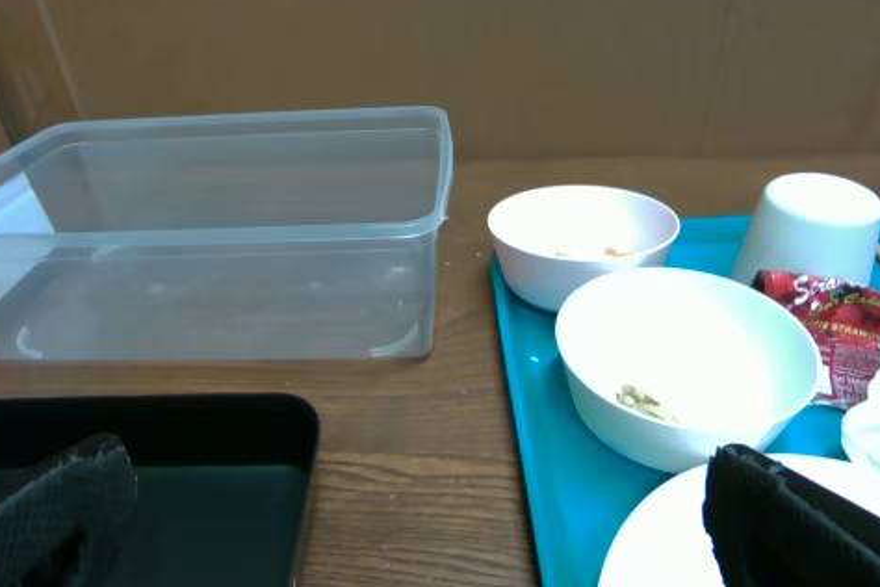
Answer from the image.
Moving the teal tray at x=587, y=483 away from the photo's centre by pulling: which side is the puller on, right or left?
A) left B) right
B
If you ran np.fliplr on the photo, which side would the small white cup at x=814, y=233 appear on, left or right?
A) right B) left
B
Suppose a half-photo thumbnail must include the small white cup at x=814, y=233. Which half, right or left, should it show?
A) left B) right
B
